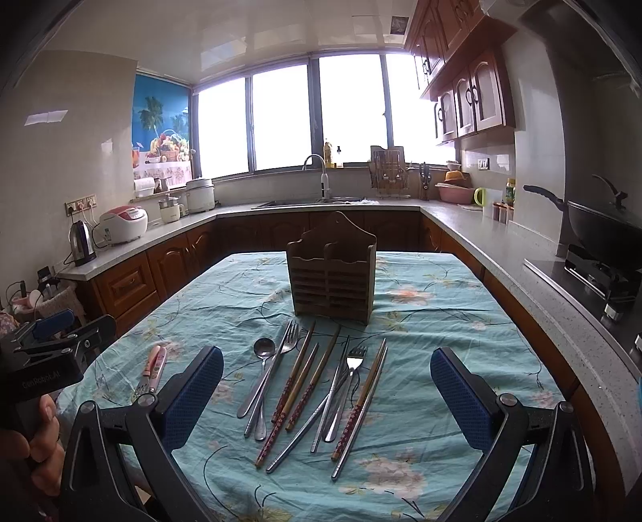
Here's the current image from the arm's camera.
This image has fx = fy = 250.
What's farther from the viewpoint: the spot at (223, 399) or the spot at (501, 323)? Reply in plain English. Comparing how far the spot at (223, 399) and the spot at (501, 323) are from the camera, the farther is the spot at (501, 323).
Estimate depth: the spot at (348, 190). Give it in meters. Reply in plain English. From the lens, the spot at (348, 190) is about 1.99 metres away.
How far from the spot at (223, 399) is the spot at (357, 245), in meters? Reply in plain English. As the crow flies, the spot at (357, 245) to the spot at (223, 399) is 0.33 metres.
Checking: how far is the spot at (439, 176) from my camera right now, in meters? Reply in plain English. The spot at (439, 176) lies at roughly 1.70 metres from the camera.
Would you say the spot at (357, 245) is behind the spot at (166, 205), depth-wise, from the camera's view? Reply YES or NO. NO
